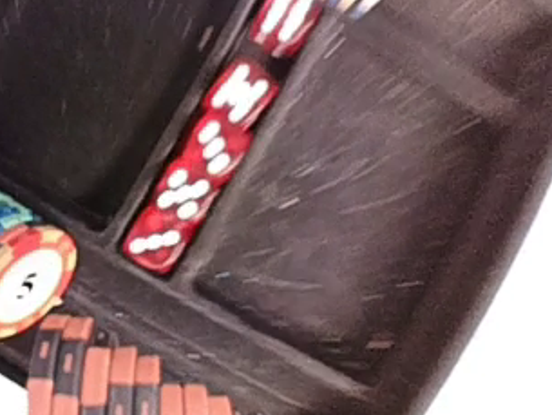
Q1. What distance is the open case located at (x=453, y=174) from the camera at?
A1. Along the camera's viewing axis, the open case located at (x=453, y=174) is 0.207 metres out.

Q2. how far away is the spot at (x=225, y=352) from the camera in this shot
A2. The camera depth at the spot at (x=225, y=352) is 0.195 metres.

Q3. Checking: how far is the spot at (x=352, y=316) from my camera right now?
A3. In this image, the depth of the spot at (x=352, y=316) is roughly 0.206 metres.

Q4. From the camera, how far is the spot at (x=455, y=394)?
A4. In this image, the depth of the spot at (x=455, y=394) is roughly 0.216 metres.

